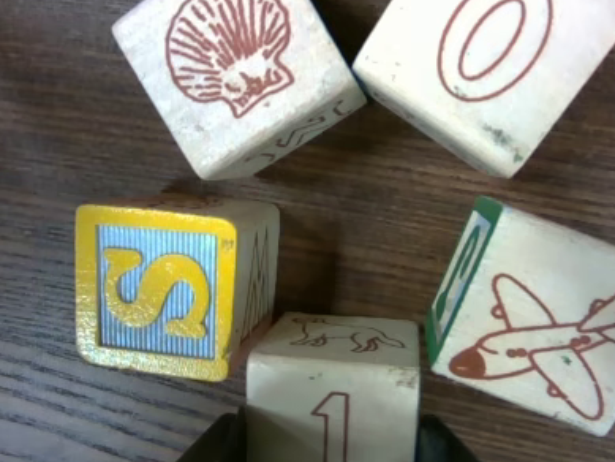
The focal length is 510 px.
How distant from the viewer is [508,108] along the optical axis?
74 millimetres

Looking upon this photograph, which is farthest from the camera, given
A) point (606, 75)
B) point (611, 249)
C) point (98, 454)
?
point (98, 454)

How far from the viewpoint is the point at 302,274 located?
11.6cm

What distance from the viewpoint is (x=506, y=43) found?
73mm

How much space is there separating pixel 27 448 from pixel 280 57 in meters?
0.125

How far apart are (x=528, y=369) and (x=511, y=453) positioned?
1.79 inches

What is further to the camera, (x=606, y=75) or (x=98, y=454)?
(x=98, y=454)

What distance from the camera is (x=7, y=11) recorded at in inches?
4.78

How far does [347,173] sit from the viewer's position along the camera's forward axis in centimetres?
11.1

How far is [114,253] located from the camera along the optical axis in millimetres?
90

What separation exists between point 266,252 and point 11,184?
0.226 ft

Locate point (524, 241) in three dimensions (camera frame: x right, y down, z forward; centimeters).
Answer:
(3.3, 0.2, 7.6)

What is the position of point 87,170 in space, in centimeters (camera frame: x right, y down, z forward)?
(-5.1, -1.4, 12.3)

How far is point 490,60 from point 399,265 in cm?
5.0

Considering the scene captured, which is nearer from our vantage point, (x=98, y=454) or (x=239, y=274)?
(x=239, y=274)

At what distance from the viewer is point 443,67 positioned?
7.5 centimetres

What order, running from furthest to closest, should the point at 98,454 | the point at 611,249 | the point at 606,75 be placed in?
the point at 98,454 > the point at 606,75 > the point at 611,249

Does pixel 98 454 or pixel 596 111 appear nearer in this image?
pixel 596 111

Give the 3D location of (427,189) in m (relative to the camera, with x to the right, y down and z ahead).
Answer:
(0.026, -0.009, 0.108)

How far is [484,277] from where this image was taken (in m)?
0.078

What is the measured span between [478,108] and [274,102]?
3.1 centimetres

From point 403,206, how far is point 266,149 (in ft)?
0.113

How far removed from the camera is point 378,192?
0.361 ft
